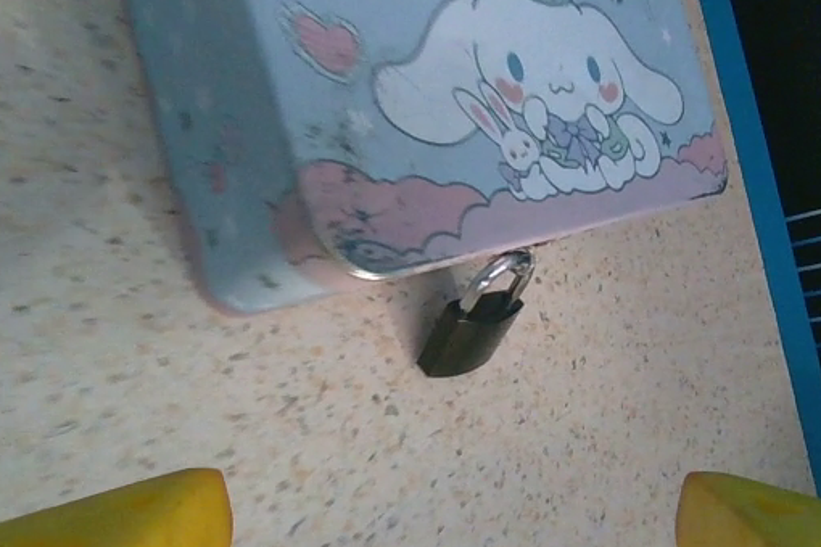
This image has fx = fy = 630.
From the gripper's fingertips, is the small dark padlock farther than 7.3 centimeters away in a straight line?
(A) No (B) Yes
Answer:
B
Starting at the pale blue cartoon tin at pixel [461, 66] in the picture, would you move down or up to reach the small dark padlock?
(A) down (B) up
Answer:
A
